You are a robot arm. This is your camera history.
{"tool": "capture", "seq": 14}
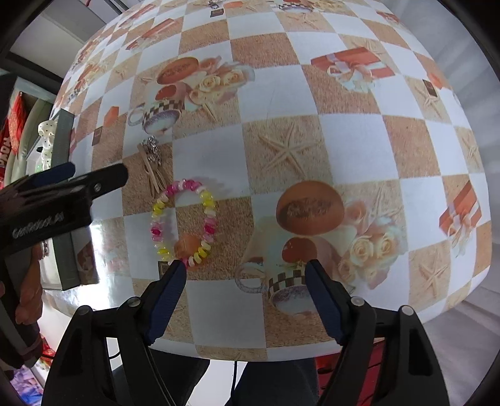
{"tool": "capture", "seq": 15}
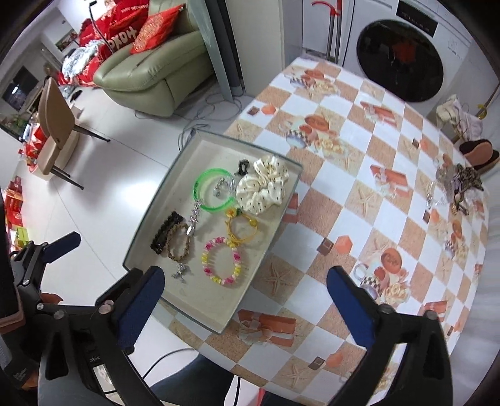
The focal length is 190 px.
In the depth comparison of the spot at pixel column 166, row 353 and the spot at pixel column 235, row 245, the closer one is the spot at pixel column 235, row 245.
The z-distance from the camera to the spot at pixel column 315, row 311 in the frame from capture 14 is 13.1cm.
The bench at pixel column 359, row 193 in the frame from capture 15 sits 29.5cm from the camera.
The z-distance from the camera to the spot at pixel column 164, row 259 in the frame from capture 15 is 30.8cm.
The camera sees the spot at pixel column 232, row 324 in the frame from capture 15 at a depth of 27.3cm.
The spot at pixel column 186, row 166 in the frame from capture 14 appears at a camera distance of 15.7cm.
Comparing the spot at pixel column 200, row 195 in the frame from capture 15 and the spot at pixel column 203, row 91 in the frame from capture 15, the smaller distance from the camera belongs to the spot at pixel column 200, row 195 in the frame from capture 15.
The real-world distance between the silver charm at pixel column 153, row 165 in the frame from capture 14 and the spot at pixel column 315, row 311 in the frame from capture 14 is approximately 19.1cm.
